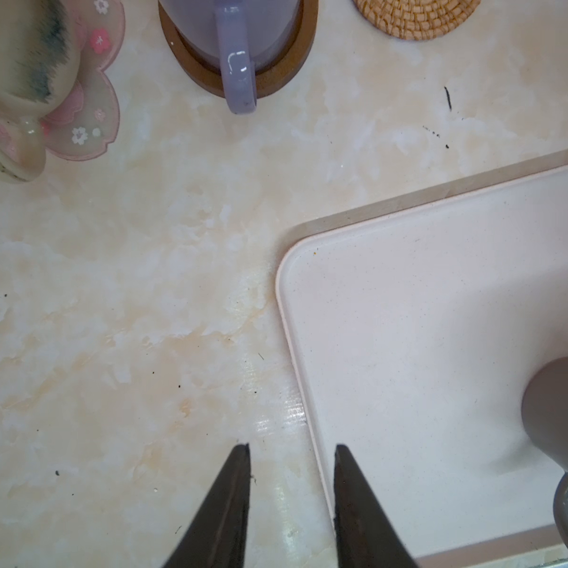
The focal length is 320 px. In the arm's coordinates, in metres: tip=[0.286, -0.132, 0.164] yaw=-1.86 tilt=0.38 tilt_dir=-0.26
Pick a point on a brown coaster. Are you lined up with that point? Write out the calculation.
Brown coaster: at (283, 67)
Going straight down, the gripper lands at: (289, 333)
Gap right in the image ≈ -0.003 m
Gap up in the image ≈ 0.175 m
Image right, in the arm's axes = (cos(yaw), sin(yaw)) = (cos(-1.86), sin(-1.86)) = (-0.285, -0.958)
Image up, in the arm's axes = (-sin(yaw), cos(yaw)) = (0.958, -0.285)
Move = gap right × image right + gap up × image up = -0.003 × (-0.285, -0.958) + 0.175 × (0.958, -0.285) = (0.169, -0.047) m
Goal = tip + move = (0.286, -0.132) + (0.169, -0.047) = (0.455, -0.179) m
Length of the move = √(0.169² + (-0.047)²) = 0.175 m
Lined up (within 0.02 m)? 0.175 ≥ 0.02, so no
